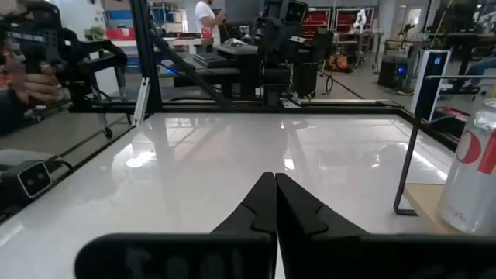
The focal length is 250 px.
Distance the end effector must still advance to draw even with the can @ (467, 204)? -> 9.9 cm
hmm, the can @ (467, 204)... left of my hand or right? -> right
